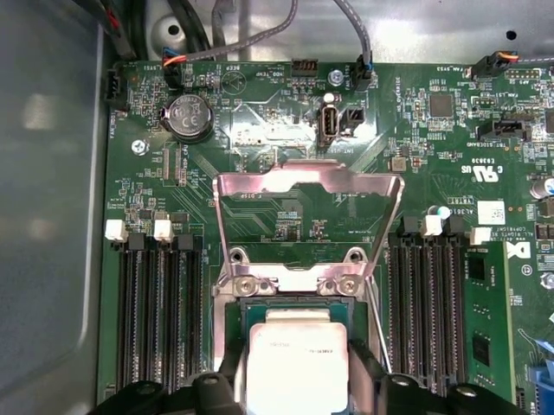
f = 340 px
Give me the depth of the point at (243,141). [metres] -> About 0.165 metres
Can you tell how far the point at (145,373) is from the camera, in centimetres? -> About 15.3 centimetres
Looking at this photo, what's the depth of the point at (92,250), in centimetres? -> About 15.3 centimetres
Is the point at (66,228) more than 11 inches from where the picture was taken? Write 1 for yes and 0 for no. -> 0
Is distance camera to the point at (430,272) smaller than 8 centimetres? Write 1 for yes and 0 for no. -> 0
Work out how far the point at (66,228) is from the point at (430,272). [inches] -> About 6.2 inches
